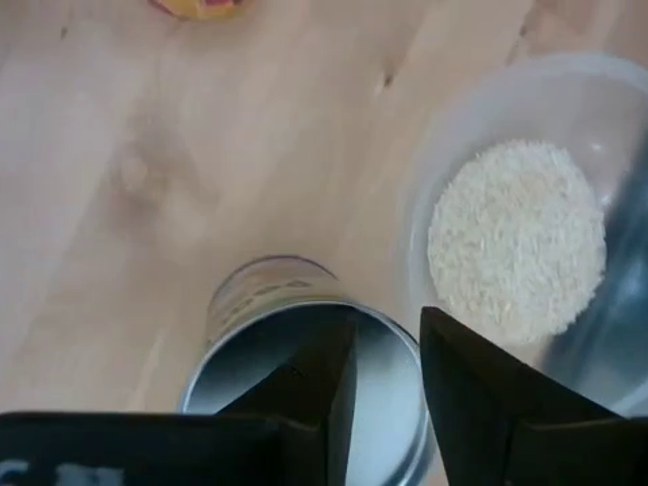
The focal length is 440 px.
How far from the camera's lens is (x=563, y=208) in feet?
0.685

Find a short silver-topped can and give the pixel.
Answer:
(276, 289)

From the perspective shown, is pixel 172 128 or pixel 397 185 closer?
pixel 172 128

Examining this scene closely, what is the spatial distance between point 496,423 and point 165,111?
0.563 ft

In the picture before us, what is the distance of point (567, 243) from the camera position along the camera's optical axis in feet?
0.690

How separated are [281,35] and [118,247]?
113mm

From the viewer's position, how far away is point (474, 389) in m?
0.069

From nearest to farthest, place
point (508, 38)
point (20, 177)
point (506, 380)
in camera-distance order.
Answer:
point (506, 380) → point (20, 177) → point (508, 38)

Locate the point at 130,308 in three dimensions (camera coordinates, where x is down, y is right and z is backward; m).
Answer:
(0.028, -0.082, -0.188)

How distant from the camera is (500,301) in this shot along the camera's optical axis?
206 mm

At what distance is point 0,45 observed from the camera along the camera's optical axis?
17.0cm

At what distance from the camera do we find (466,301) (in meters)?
0.203

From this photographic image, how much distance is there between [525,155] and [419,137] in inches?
2.02

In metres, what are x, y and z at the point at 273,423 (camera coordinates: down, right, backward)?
(0.014, -0.004, -0.035)

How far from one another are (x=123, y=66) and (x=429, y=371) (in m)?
0.167

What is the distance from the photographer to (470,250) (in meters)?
0.201

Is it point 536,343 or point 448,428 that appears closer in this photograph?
point 448,428

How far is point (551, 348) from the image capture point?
0.212 m
